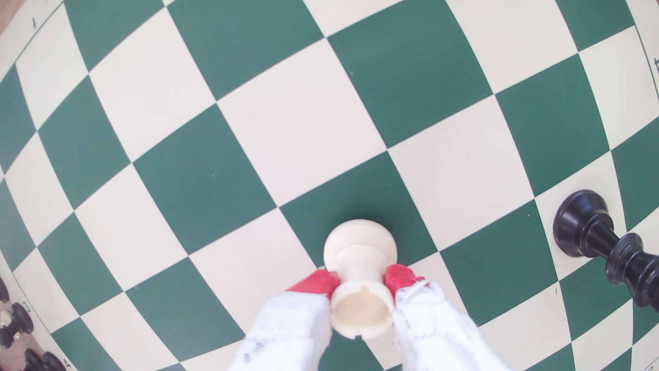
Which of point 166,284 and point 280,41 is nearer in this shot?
point 280,41

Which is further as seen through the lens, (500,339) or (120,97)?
(500,339)

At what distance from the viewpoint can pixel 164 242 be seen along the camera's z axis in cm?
13.2

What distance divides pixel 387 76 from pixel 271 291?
7.8 cm

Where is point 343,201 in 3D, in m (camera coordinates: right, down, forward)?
(-0.001, 0.002, 0.128)

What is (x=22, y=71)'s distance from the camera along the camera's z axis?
11.1 cm

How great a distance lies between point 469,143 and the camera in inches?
4.83

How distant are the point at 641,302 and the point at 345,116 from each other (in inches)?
4.10

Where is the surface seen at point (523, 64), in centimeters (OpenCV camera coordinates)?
(5.5, -4.0, 11.5)

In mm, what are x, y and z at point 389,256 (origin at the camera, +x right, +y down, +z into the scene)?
(12, 17, 117)

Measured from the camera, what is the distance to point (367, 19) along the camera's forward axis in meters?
0.112

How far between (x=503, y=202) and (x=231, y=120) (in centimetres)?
8.8

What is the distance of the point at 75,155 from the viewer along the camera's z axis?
0.122m

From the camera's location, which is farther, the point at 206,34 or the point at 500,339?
the point at 500,339

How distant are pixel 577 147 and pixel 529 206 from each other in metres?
0.027

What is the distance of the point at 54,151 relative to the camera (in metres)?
0.122

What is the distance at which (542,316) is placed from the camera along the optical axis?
14.2cm

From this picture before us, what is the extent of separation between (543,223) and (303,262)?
0.082 m

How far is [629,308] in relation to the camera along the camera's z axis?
0.474 feet

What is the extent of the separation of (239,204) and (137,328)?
0.074 metres

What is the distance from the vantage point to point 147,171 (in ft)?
0.408
